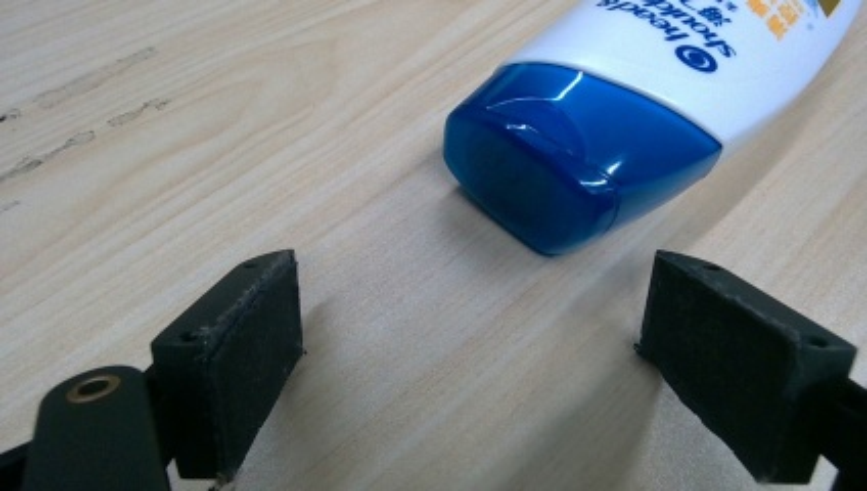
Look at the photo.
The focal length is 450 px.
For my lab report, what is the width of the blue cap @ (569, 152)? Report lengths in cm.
Roughly 4.5 cm.
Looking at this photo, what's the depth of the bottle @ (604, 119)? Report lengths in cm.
Roughly 9.3 cm.
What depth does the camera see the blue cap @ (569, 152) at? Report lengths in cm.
Roughly 9.1 cm.
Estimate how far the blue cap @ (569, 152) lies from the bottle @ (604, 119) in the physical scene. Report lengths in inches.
Roughly 0.4 in.
